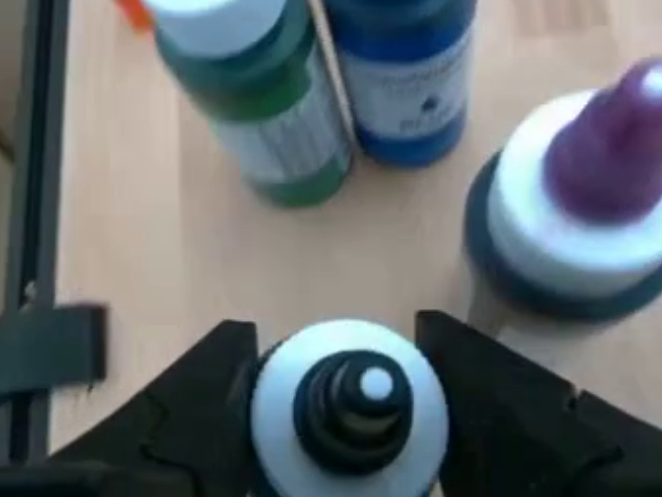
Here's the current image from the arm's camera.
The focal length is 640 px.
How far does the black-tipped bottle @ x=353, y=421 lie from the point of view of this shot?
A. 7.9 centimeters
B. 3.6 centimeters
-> A
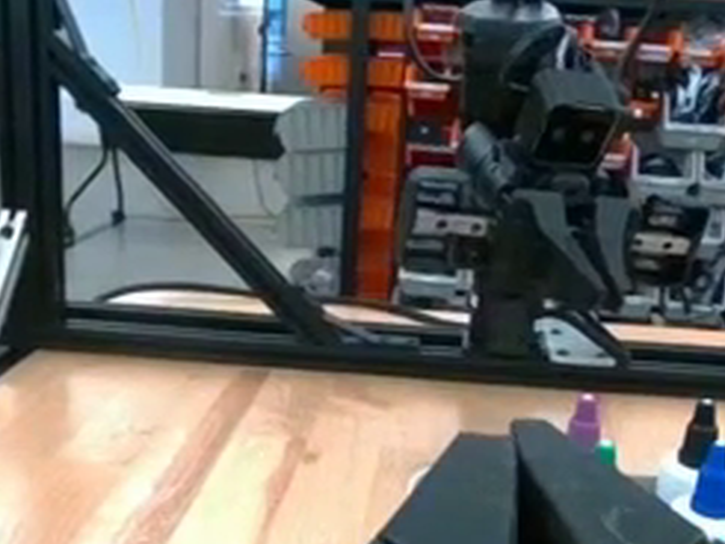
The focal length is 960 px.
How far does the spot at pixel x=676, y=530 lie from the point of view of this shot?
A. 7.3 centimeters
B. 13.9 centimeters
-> A
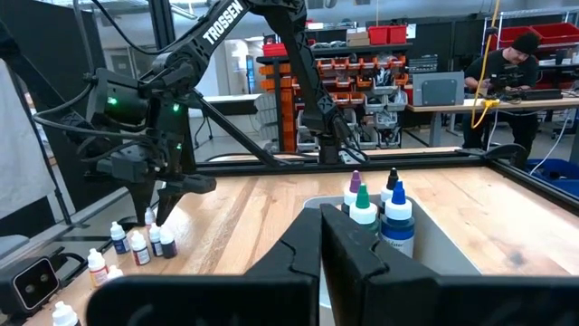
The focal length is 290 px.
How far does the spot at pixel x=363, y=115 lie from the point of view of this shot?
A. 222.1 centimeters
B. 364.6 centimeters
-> A
